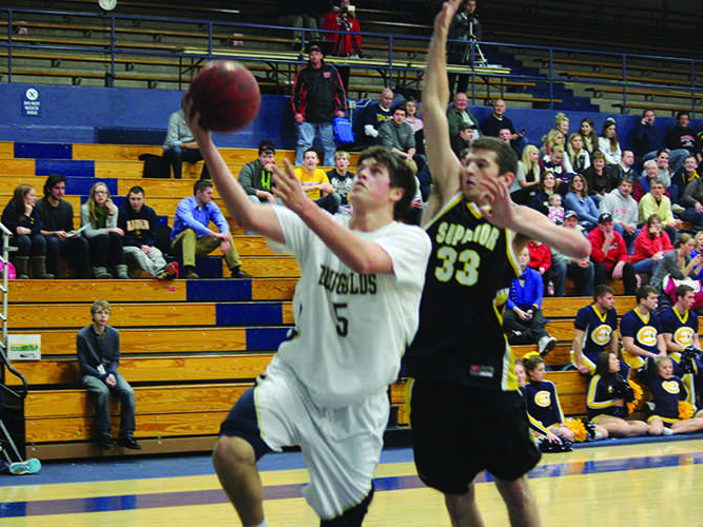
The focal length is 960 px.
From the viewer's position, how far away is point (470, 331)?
3756 millimetres

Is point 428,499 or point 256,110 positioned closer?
point 256,110

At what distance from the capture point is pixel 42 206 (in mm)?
9607

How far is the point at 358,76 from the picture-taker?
16.8 m

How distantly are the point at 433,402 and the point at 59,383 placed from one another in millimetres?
5586

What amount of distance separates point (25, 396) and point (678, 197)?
9.80 meters

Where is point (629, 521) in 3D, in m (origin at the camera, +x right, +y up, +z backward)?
(1.57, -1.45, -5.39)

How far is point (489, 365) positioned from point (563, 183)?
9.47 metres

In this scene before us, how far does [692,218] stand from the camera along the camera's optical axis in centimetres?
1330

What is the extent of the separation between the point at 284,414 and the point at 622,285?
942 centimetres

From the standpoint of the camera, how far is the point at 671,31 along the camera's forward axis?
21076mm

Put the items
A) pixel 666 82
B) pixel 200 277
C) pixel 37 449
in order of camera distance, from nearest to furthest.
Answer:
pixel 37 449
pixel 200 277
pixel 666 82

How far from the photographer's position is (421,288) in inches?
138

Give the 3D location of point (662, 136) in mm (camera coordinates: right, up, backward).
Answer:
(5102, 2084, -15703)

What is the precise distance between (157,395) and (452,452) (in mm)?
5294

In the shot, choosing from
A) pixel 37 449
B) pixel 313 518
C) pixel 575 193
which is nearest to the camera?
pixel 313 518

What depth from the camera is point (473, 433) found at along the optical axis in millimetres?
3681

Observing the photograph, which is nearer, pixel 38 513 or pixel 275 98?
pixel 38 513

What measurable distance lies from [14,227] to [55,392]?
6.43ft

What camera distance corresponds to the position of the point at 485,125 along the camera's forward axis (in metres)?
13.5

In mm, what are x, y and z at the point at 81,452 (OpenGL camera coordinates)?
(-2286, -1603, -8155)

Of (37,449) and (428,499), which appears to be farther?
(37,449)

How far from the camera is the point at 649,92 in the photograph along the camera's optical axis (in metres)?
18.4
